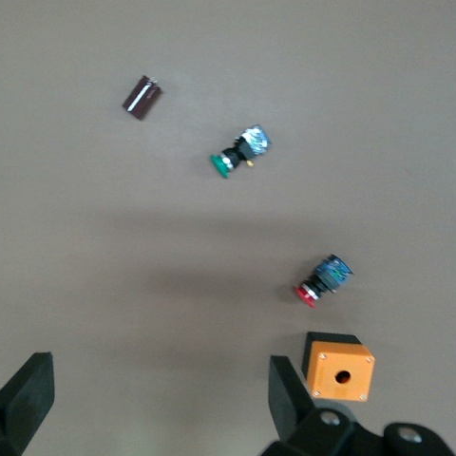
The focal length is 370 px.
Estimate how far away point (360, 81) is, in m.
0.49
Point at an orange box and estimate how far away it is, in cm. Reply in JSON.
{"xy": [336, 363], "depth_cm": 50.9}
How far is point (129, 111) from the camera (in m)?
0.49
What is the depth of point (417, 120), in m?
0.50
